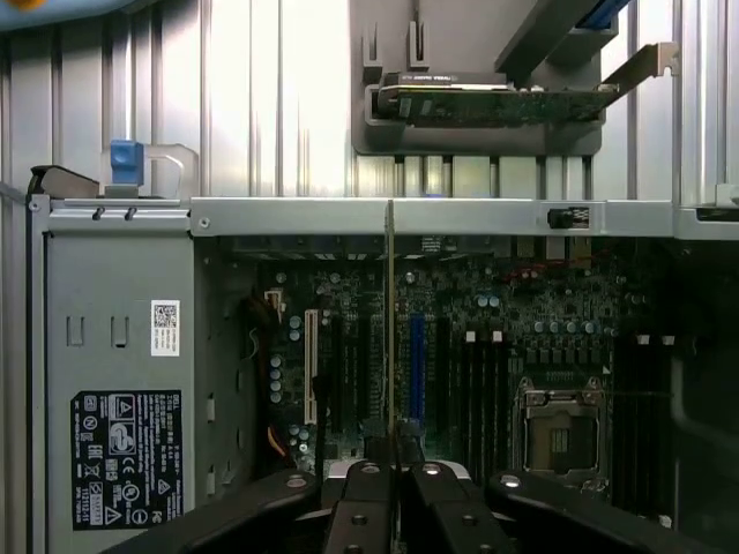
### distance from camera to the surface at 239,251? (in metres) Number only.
0.249

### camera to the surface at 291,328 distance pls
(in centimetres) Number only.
35.1

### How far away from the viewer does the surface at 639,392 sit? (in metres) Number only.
0.363

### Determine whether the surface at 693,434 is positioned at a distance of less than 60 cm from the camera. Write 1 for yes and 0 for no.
1

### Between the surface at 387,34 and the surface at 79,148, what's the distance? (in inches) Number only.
10.4

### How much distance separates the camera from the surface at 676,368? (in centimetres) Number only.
36.4

